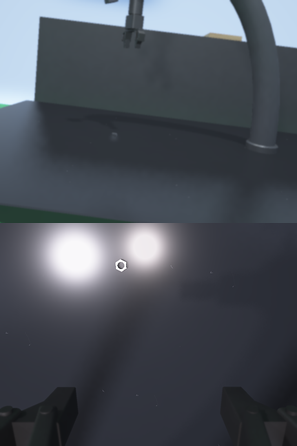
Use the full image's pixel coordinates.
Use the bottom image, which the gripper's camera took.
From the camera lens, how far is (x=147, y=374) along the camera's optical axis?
1.294ft

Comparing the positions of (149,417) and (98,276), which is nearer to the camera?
(98,276)

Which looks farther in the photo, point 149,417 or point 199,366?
point 149,417

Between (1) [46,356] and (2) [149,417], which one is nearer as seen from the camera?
(1) [46,356]

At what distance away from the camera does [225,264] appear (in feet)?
1.120

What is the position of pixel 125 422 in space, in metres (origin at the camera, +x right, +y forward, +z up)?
(-0.036, 0.422, -0.137)

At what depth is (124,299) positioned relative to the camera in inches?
14.11

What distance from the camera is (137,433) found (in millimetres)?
428

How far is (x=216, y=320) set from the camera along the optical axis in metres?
0.366

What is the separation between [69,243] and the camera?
1.106 feet

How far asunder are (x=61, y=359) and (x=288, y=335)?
1.047ft

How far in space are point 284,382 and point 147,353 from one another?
20.2cm

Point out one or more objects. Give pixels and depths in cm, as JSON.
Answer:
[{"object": "nut", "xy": [118, 267], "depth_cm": 34.0}]

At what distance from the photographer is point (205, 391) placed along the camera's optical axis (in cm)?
40.1

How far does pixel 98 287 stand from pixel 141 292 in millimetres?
57

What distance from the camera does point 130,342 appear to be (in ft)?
1.242

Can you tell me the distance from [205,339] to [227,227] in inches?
5.69

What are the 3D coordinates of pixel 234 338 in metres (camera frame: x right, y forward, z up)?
(0.118, 0.373, -0.005)
